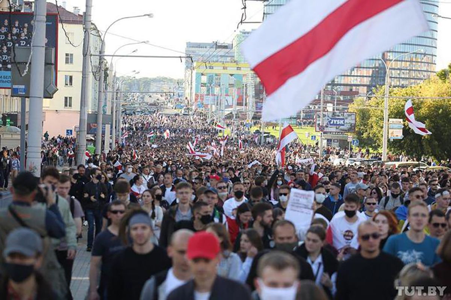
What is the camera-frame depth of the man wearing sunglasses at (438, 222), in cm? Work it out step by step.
Opposite edges: (436, 209), (439, 239)
Real size across the view ≈ 30.5 cm
Apparent size = sqrt((439 - 436)^2 + (239 - 209)^2) = 30 px
Focal length ≈ 960 px
Distance from the camera = focal length * real size / apparent size = 960 * 30.5 / 30 = 976.0 cm
